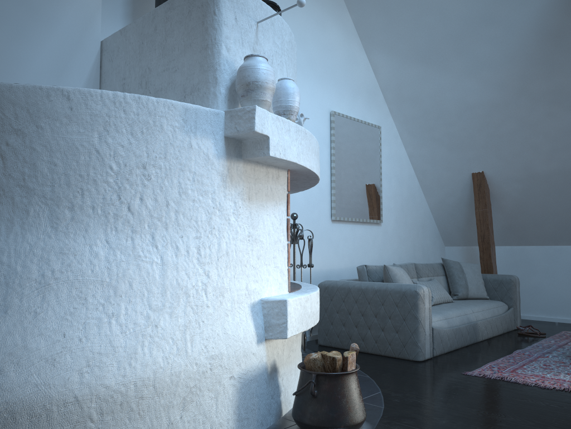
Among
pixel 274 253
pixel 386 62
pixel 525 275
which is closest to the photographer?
pixel 274 253

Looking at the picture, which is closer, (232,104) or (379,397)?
(232,104)

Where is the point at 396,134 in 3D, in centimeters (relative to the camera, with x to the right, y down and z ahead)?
(143, -103, 639)

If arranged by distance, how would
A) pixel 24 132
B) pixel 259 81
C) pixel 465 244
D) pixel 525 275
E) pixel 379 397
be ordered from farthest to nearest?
pixel 465 244, pixel 525 275, pixel 379 397, pixel 259 81, pixel 24 132

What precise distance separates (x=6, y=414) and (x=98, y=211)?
82 cm

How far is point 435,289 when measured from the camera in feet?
16.7

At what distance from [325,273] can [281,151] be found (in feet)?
9.34

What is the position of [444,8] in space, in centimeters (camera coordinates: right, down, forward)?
(166, -215, 515)

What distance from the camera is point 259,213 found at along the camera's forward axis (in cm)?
263

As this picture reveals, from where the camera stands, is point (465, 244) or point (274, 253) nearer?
point (274, 253)

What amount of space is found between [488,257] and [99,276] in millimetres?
5343

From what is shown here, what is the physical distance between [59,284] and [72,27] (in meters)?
1.99

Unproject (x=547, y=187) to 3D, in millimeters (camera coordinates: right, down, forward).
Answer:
(3073, -311, 5803)

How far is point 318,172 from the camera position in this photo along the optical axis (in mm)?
3125

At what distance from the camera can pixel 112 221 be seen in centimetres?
210

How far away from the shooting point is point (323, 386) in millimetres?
2420

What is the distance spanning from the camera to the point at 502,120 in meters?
5.58

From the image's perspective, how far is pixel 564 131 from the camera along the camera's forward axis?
529 centimetres

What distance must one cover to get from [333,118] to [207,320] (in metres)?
3.59

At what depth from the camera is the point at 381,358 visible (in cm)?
414

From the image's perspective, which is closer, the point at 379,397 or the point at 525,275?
the point at 379,397

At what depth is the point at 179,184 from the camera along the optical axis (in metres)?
2.27

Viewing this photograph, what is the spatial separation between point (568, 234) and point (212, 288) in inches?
210
